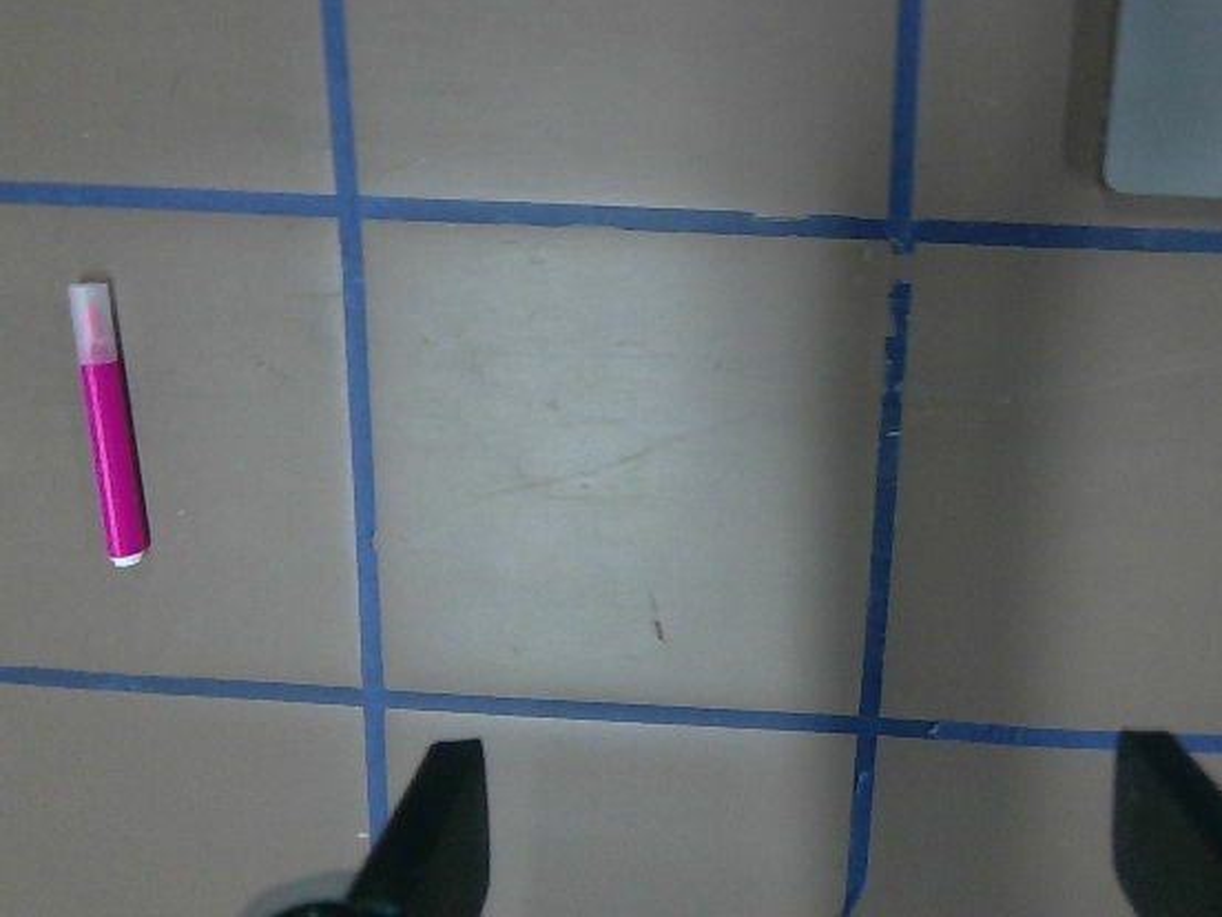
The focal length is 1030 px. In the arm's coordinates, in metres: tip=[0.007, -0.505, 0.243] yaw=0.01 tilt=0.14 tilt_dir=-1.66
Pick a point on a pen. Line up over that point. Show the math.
Pen: pixel (107, 426)
Spot straight below the gripper: (755, 352)
Error right in the picture ≈ -0.283 m
Error up in the picture ≈ -0.027 m
Picture right, in the arm's axes = (cos(yaw), sin(yaw)) = (cos(0.01), sin(0.01)) = (1.000, 0.010)
Picture up, in the arm's axes = (-sin(yaw), cos(yaw)) = (-0.010, 1.000)
Move = error right · picture right + error up · picture up = -0.283 · (1.000, 0.010) + (-0.027) · (-0.010, 1.000) = (-0.283, -0.030) m
New position = tip + move = (0.007, -0.505) + (-0.283, -0.030) = (-0.276, -0.535) m
Length of the move = √((-0.283)² + (-0.030)²) = 0.285 m
Lined up before moving (within 0.02 m)? 0.285 ≥ 0.02, so no
